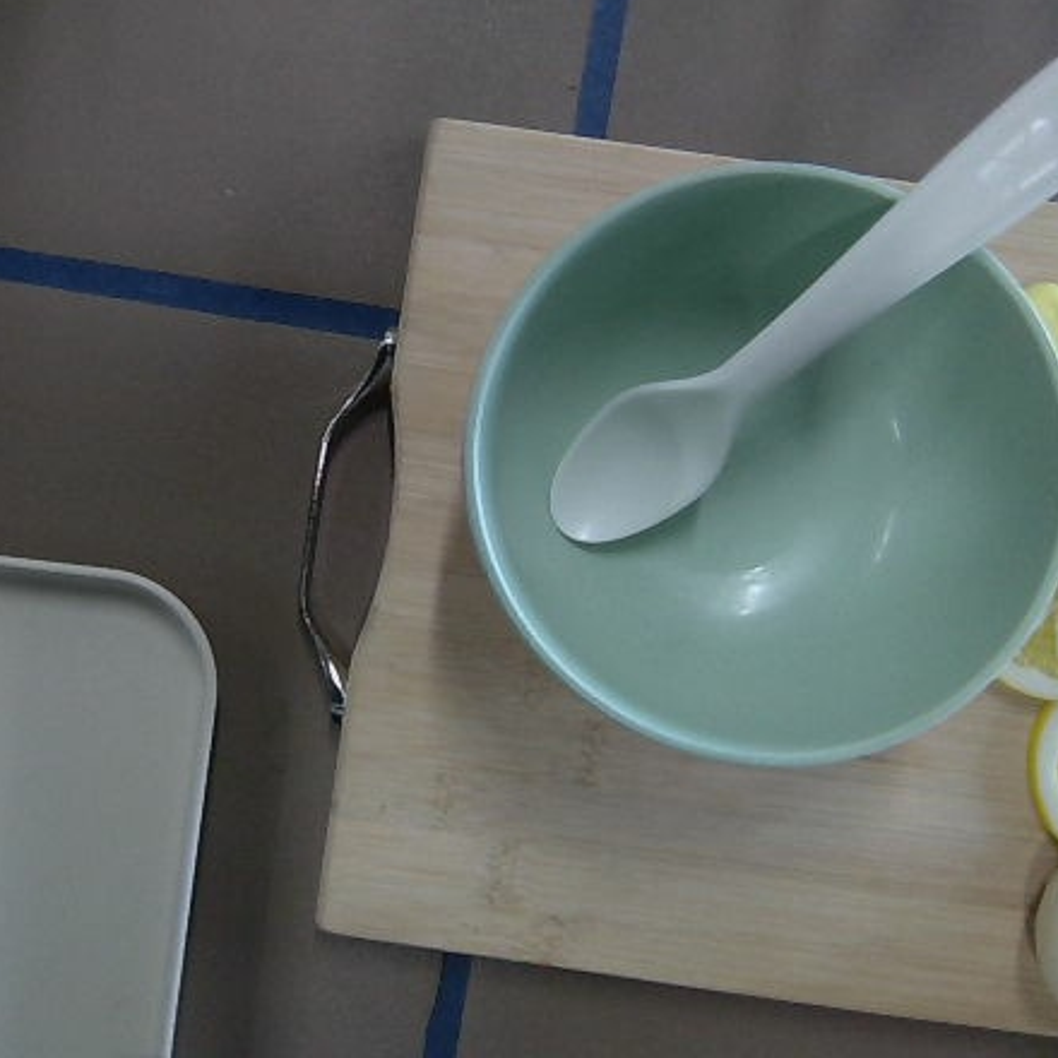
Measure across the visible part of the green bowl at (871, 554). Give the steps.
True span ≈ 13.5 cm
Edge pixels: (523, 297), (1026, 639)
Span in pixels = √((1026 − 523)² + (639 − 297)²) = 608 px
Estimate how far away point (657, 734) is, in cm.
24.9
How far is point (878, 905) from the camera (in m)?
0.320
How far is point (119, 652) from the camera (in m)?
0.333
